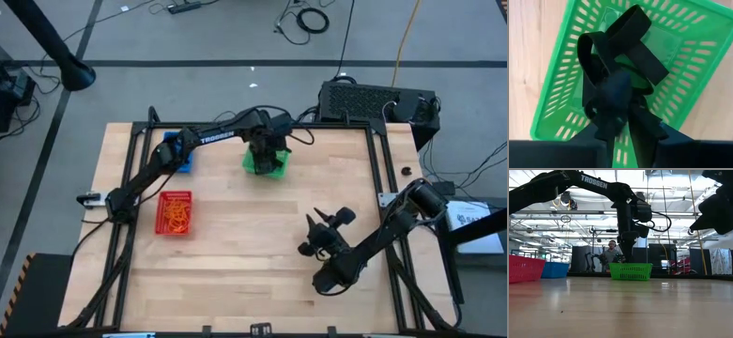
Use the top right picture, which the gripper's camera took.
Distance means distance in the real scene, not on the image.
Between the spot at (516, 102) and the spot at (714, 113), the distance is 0.236 meters.
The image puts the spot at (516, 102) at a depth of 0.179 meters.
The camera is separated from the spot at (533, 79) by 0.171 meters.
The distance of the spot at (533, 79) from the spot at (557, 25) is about 0.068 meters.
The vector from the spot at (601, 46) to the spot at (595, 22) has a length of 0.053 meters.
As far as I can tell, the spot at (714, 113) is 0.177 meters from the camera.
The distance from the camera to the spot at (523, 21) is 0.155 meters.
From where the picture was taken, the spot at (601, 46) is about 0.111 meters away.
